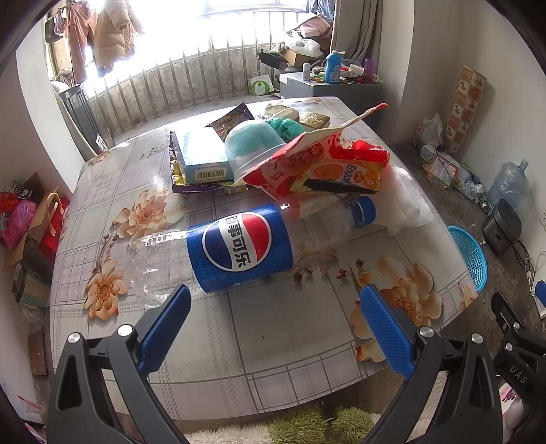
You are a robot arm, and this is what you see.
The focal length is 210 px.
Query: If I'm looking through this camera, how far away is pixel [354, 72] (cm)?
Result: About 92.5 cm from the camera.
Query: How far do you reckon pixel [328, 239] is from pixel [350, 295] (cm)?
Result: The distance is about 6.0 cm.
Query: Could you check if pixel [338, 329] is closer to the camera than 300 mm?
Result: Yes
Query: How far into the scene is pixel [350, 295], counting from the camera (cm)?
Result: Maybe 18.6 cm.
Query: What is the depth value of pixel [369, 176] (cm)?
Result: It's roughly 21.4 cm from the lens.
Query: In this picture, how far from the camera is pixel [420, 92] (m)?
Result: About 0.911 m.
